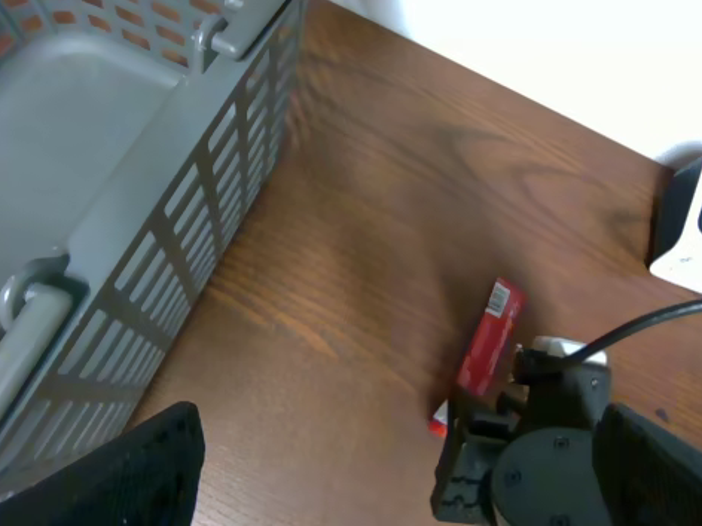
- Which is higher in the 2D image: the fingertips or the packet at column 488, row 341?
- the packet at column 488, row 341
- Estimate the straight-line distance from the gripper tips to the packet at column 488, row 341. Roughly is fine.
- 35 cm
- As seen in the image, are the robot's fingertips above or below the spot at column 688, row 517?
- above
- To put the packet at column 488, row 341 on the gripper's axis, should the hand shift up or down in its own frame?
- down
